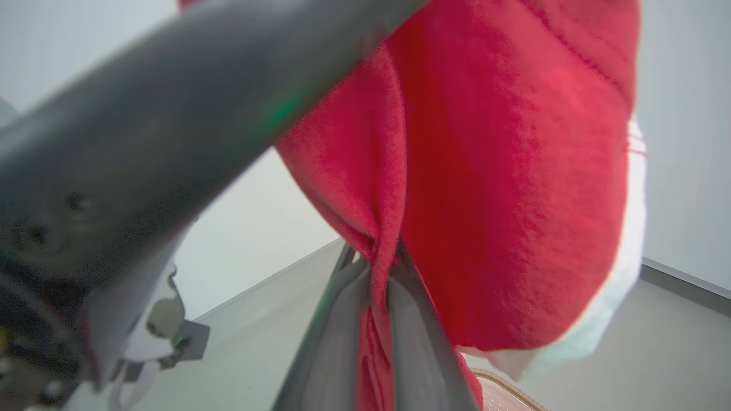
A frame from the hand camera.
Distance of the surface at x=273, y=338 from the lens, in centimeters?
About 68.3 centimeters.
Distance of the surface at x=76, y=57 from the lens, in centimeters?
About 43.8 centimeters.
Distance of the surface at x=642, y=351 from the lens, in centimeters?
About 52.9 centimeters.
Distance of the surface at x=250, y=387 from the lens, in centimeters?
About 58.4 centimeters.
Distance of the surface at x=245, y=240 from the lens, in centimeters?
About 71.3 centimeters.
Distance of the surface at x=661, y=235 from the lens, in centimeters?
About 55.9 centimeters.
